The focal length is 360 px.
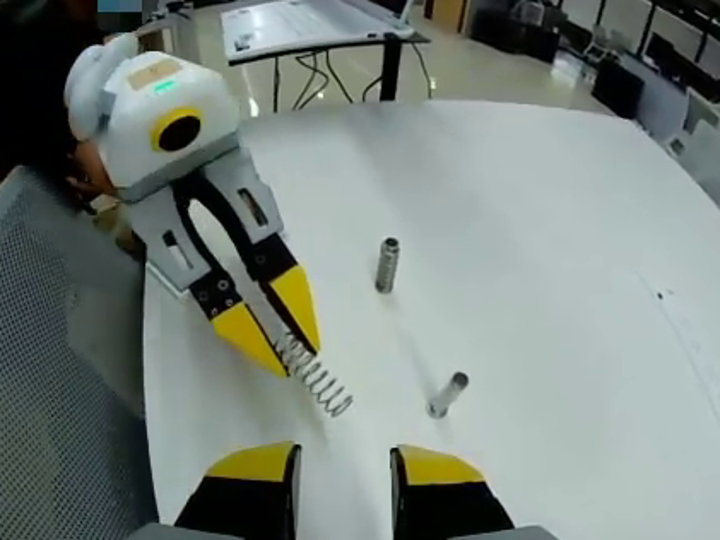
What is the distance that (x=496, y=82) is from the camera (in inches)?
116.89

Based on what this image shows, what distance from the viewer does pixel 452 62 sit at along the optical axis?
3.224 m

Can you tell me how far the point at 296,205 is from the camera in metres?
0.394

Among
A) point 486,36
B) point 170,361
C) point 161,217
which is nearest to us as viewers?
point 161,217

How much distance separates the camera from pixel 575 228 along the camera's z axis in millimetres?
417

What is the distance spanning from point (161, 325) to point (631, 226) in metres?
0.630

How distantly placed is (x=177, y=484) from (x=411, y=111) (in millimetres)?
603

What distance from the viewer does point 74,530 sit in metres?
0.139

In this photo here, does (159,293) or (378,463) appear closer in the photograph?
(378,463)

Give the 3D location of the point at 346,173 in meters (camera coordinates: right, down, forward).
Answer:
(-0.016, -0.120, 0.439)

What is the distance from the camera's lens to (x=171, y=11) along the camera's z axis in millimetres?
1459

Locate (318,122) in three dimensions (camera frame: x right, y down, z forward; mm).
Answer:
(-61, -230, 526)

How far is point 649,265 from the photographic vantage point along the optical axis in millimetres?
390

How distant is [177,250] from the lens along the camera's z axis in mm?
185

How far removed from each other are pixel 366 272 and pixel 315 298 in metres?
0.056

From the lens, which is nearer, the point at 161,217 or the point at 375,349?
the point at 161,217

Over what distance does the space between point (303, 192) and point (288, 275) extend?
0.780ft

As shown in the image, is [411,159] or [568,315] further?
[411,159]

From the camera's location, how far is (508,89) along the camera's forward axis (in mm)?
2904

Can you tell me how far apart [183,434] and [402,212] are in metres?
0.311

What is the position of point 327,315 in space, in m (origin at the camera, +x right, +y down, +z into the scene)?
(-0.028, 0.039, 0.307)

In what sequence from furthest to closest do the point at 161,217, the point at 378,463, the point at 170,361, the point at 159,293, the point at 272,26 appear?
the point at 272,26, the point at 159,293, the point at 170,361, the point at 378,463, the point at 161,217

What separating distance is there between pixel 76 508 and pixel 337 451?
0.204 m
